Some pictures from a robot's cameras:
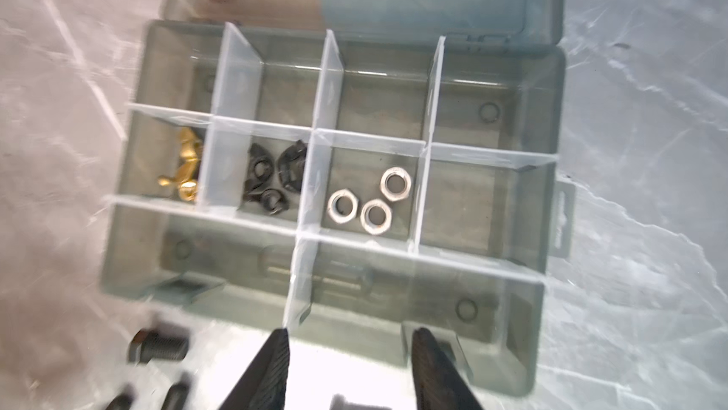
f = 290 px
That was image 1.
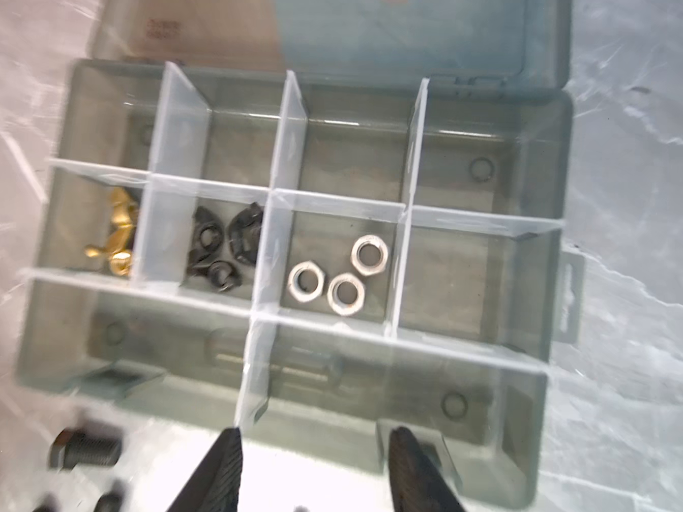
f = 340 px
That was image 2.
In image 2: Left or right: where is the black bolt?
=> left
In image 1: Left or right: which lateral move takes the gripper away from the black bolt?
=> right
